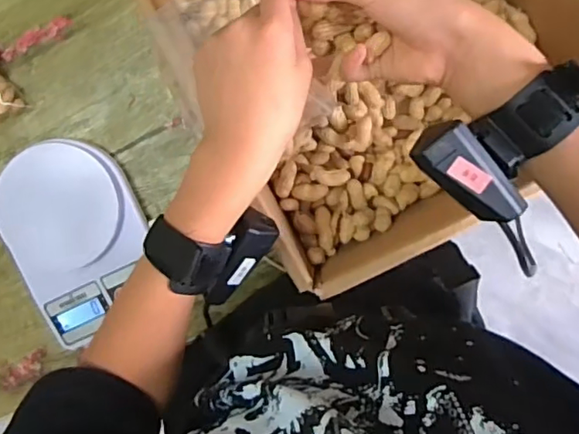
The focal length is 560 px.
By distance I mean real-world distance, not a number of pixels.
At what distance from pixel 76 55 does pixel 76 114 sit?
66 millimetres

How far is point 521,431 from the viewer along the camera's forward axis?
262mm

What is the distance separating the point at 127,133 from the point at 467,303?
0.38 meters

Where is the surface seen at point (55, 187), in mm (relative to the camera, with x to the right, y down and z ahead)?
(-246, -32, 568)

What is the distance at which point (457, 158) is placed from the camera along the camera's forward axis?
0.34 m

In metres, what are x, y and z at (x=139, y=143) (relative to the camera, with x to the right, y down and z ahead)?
(-0.168, -0.083, 0.608)

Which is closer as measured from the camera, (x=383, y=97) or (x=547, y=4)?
(x=547, y=4)

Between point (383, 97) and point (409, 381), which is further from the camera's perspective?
point (383, 97)

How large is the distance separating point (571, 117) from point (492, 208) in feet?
0.22

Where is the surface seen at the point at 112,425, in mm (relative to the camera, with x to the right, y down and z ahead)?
(-110, 127, 348)

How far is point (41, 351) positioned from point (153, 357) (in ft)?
1.20

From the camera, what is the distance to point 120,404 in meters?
0.36

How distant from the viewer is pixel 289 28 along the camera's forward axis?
32.6 centimetres

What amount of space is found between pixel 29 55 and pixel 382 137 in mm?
394

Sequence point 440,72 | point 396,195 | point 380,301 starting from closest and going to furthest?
point 440,72 → point 380,301 → point 396,195

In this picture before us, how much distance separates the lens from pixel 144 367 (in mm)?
351

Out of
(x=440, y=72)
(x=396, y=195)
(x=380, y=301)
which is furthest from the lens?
(x=396, y=195)

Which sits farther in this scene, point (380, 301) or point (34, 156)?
point (34, 156)

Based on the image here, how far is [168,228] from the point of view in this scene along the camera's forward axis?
347 mm

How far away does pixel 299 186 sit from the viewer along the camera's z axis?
52.4 cm

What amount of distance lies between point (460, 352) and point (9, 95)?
0.51 metres

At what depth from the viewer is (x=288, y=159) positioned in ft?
1.75

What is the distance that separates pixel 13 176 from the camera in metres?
0.57
